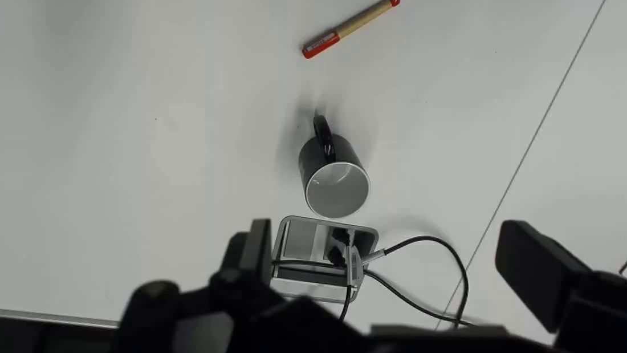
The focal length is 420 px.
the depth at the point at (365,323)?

Looks like 73.4 centimetres.

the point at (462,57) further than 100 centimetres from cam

No.

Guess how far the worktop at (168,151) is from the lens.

It's about 56.9 centimetres away.

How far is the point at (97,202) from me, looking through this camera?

It's about 58.9 centimetres away.

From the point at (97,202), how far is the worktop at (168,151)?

13.2 centimetres

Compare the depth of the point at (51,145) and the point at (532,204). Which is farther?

The point at (532,204).

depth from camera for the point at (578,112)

I'd say 60.6 centimetres.

